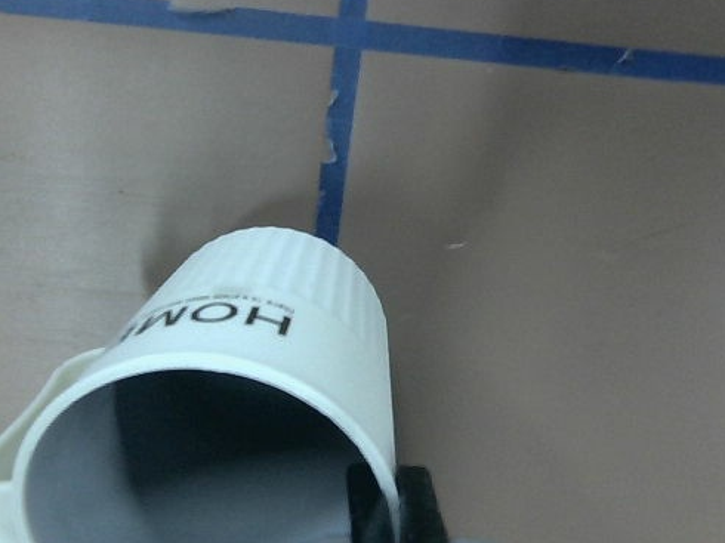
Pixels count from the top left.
Prompt: how far away is the spot at (525, 154) from the camera in this shot
[a] 262 mm
[b] 515 mm
Response: a

Prompt: If I drew a straight line from the spot at (267, 240) to the spot at (626, 123), how long would it be?
[a] 540 mm
[b] 283 mm
[c] 149 mm
Response: c

Prompt: Figure out whether the spot at (636, 71) or the spot at (267, 240) is nearer the camera.
[a] the spot at (267, 240)
[b] the spot at (636, 71)
Response: a

Prompt: How far does the spot at (626, 123) lie from the point of view of this shot?
[a] 1242 mm
[b] 262 mm
[c] 571 mm
Response: b

Prompt: The spot at (551, 454) vs the spot at (463, 151): is the first one farther from the camera?
[a] Yes
[b] No
Response: a

Prompt: How far off is the spot at (425, 5) from whoever took this picture?
[a] 363 mm
[b] 244 mm
Response: b

